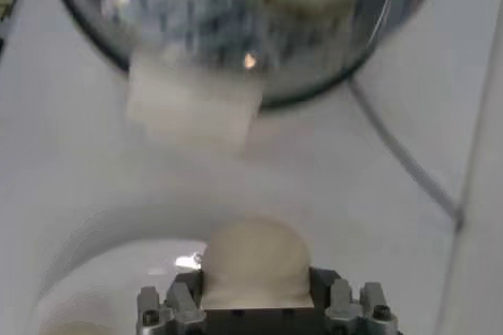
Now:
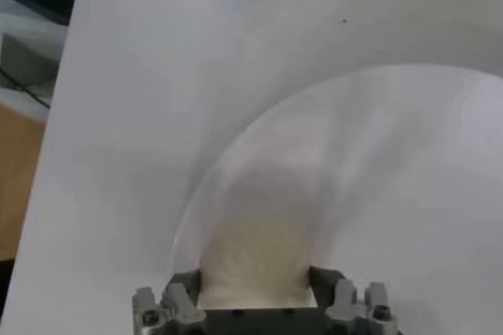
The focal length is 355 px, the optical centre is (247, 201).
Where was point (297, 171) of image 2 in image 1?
[104, 297]
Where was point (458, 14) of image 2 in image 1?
[214, 202]
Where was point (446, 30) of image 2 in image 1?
[207, 211]
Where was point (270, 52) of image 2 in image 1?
[97, 216]
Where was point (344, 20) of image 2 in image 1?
[146, 200]
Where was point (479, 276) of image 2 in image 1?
out of view
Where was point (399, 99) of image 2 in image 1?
[169, 257]
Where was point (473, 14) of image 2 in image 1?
[222, 203]
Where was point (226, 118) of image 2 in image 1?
[63, 258]
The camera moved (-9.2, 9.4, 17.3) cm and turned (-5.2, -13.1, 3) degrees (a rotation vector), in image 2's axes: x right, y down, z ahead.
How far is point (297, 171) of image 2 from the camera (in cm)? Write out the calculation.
Match in image 1: (104, 297)
Lens distortion: small
With the camera's turn undone = (104, 297) rotated by (5.2, 13.1, -3) degrees = (198, 263)
Shift in x = 198 − 297 = -99 px
Pixels from centre = 198 − 247 = -49 px
Depth = (focal length × move right − pixels from centre × move ahead) / shift = (355 × (-9.2) − (-49) × 17.3) / (-99) = (-3266 − (-847.7)) / (-99) = -2418.3 / (-99) = 24.4 cm
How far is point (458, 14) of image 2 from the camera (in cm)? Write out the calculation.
Match in image 1: (214, 202)
Lens distortion: small
With the camera's turn undone = (214, 202) rotated by (5.2, 13.1, -3) degrees = (295, 169)
Shift in x = 295 − 458 = -163 px
Pixels from centre = 295 − 247 = 48 px
Depth = (focal length × move right − pixels from centre × move ahead) / shift = (355 × (-9.2) − 48 × 17.3) / (-163) = (-3266 − 830.4) / (-163) = -4096.4 / (-163) = 25.1 cm
